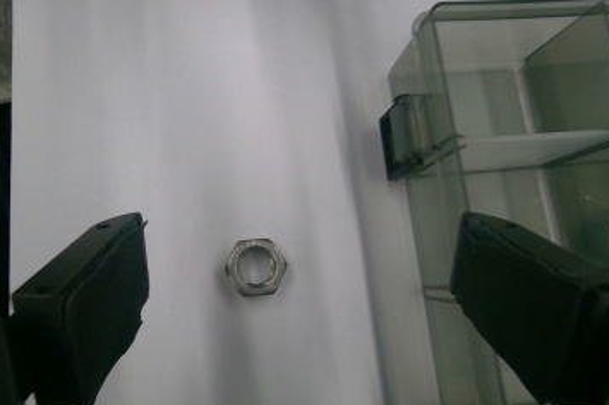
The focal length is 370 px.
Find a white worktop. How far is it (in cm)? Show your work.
Position in the image: (186, 103)
Opposite edges: (12, 205), (407, 205)
Size in pixels = 407 - 12 = 395 px
Actual size: about 16.2 cm
Depth = focal length * actual size / size in pixels = 370 * 16.2 / 395 = 15.2 cm
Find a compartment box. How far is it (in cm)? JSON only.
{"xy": [520, 146], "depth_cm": 12.7}
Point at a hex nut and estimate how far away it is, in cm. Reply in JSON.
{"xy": [258, 266], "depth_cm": 15.0}
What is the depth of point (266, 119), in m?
0.16
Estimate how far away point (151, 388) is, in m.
0.14
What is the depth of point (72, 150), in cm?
15.3
